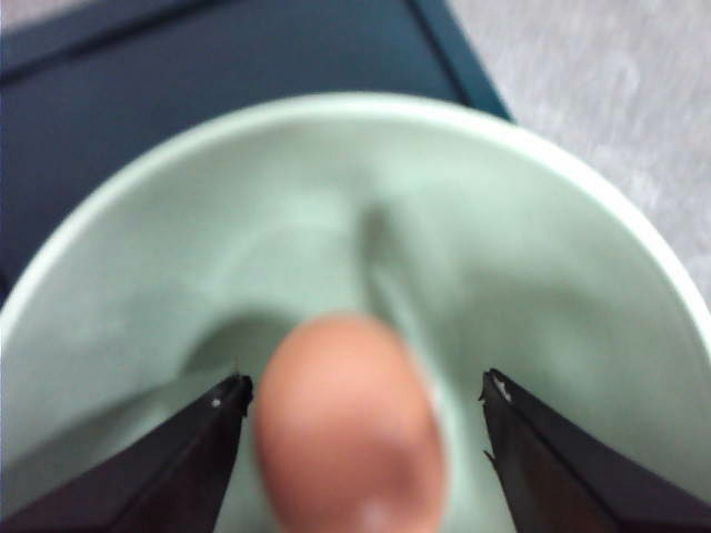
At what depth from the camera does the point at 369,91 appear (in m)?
0.16

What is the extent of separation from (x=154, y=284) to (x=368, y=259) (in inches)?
2.18

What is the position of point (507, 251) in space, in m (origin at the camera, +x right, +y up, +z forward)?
(0.032, 0.003, 0.119)

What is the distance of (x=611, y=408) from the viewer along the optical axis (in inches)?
4.43

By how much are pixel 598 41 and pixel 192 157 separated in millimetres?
150

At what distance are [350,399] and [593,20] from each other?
15.6cm

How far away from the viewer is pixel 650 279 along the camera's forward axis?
0.331 ft

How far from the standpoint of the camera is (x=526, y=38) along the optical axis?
0.17 meters

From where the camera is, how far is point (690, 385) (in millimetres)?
98

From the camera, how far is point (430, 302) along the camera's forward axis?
0.14 m

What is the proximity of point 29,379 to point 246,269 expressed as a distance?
5.3cm

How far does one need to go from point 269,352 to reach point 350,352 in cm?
3.8

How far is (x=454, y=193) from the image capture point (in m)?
0.11

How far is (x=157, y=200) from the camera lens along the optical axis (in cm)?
9.5

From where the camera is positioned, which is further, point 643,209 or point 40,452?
point 643,209

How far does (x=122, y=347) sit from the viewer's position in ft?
0.35

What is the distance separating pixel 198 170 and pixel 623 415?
0.335ft

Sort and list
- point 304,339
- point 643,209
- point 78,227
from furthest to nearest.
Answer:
point 643,209 > point 304,339 > point 78,227

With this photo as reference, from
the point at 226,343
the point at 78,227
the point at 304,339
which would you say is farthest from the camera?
the point at 226,343

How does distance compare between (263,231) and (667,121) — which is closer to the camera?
(263,231)

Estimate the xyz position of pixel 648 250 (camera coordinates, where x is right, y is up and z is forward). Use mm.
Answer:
(54, 3, 99)

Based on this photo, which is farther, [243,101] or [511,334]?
[243,101]

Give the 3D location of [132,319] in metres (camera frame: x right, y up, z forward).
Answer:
(-0.050, -0.011, 0.107)
